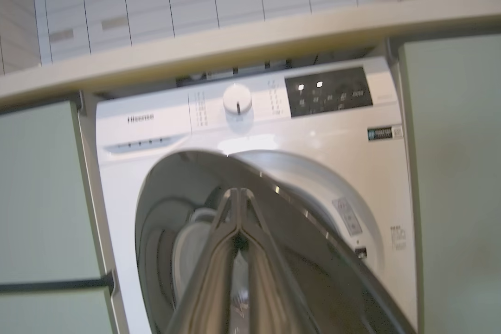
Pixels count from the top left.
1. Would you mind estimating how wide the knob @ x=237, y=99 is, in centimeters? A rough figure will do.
About 5 cm.
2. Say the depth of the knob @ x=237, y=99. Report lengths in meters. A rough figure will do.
About 0.41 m.
